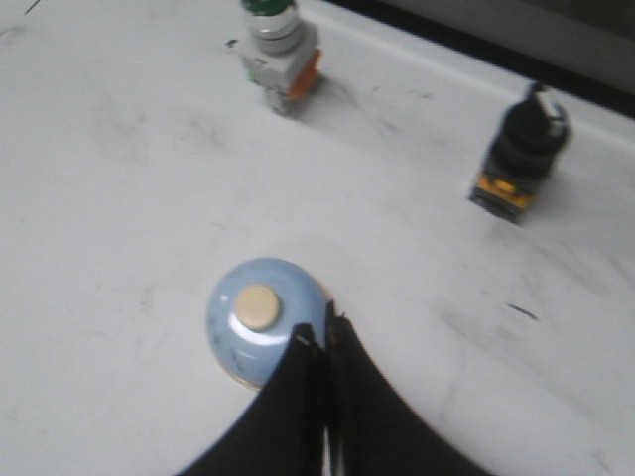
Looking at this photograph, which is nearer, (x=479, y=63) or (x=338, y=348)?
(x=338, y=348)

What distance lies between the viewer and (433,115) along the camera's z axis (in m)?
0.292

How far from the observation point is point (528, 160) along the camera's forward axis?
219 millimetres

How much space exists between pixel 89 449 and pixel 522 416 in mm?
203

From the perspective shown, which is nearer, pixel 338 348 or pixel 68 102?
pixel 338 348

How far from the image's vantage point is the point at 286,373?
87mm

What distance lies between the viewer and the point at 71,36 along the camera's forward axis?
0.337 meters

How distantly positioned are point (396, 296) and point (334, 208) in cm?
5.9

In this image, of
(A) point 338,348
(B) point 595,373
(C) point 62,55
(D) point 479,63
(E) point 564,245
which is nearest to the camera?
(A) point 338,348

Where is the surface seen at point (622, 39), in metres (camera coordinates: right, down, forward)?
(0.155, -0.094, 0.247)

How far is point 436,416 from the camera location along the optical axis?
229mm

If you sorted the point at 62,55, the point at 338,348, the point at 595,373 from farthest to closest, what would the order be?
the point at 62,55, the point at 595,373, the point at 338,348

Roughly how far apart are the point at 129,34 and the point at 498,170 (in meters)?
0.258

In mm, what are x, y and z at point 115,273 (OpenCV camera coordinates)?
(-109, 26, 269)

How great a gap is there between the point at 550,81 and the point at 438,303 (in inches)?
6.15

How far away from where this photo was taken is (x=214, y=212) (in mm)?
278

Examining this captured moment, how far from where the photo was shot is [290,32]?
24.5 centimetres

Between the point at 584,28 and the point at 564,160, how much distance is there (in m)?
0.069

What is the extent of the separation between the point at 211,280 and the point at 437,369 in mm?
124

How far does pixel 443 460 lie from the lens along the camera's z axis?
63 mm

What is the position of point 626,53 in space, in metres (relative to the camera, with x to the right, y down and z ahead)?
(0.163, -0.091, 0.257)

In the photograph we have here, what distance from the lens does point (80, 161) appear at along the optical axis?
0.978 ft

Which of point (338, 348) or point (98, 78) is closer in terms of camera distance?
point (338, 348)
